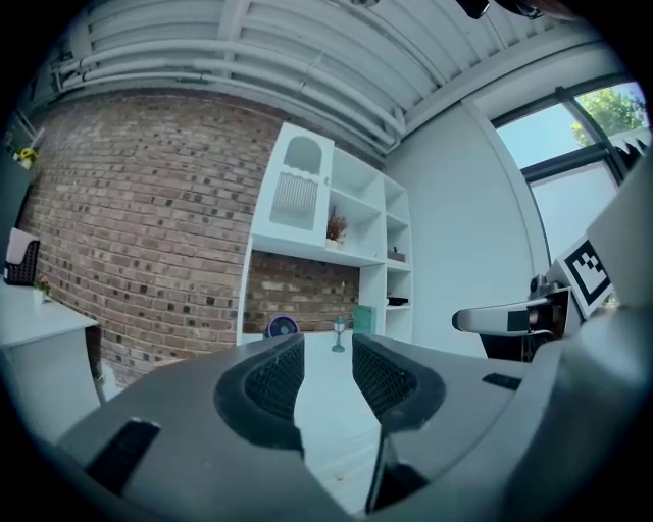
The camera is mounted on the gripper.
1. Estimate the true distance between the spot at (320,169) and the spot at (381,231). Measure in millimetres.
490 mm
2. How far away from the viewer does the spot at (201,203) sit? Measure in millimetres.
674 mm
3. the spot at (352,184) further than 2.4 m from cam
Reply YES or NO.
NO
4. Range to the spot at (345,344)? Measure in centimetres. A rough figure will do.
87 cm
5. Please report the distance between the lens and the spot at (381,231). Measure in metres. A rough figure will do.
0.90 m
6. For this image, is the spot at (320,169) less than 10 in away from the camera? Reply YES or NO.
NO
